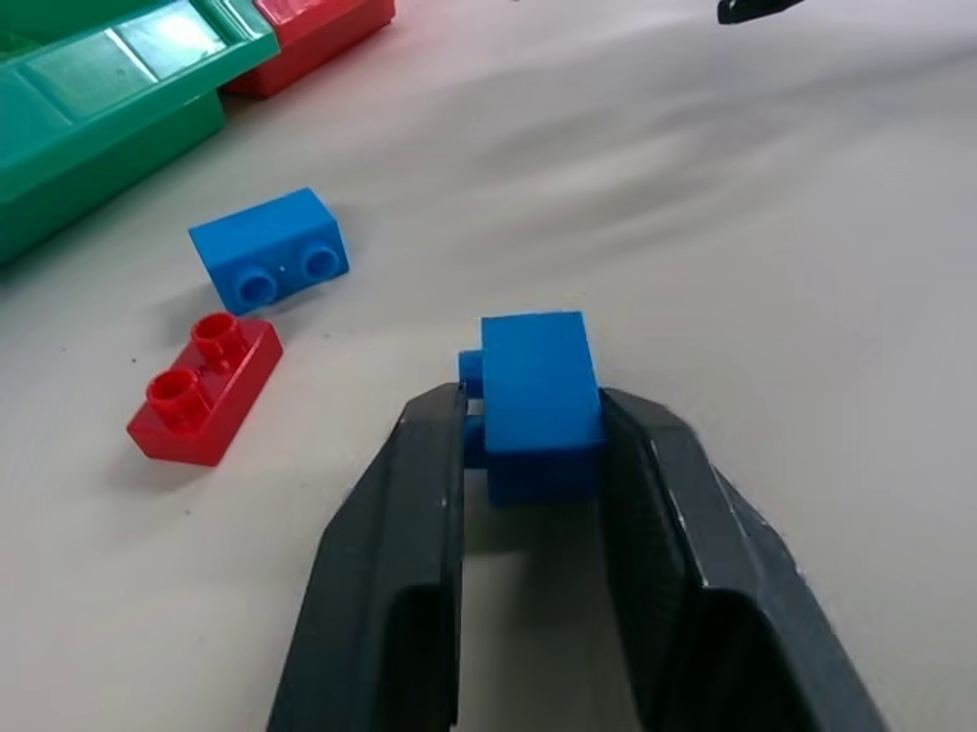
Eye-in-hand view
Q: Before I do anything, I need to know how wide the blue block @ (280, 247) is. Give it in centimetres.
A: 3.2 cm.
